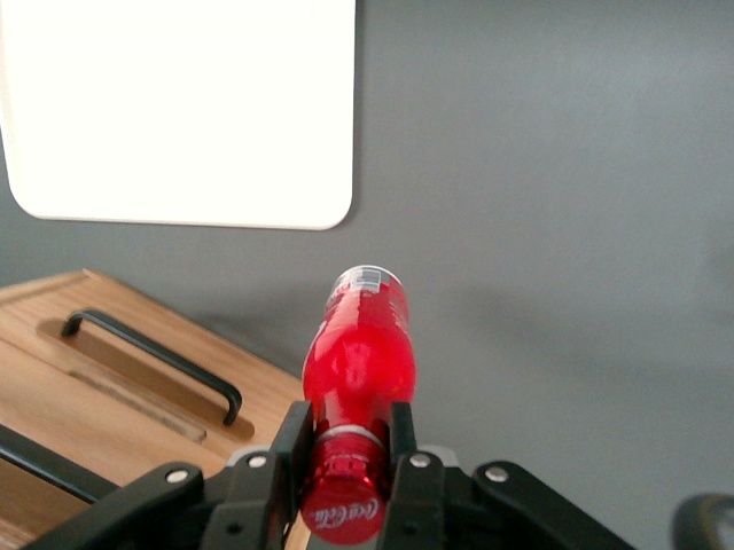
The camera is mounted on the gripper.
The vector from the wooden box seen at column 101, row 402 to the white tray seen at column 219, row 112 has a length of 29.5 cm.
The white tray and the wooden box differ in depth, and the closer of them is the wooden box.
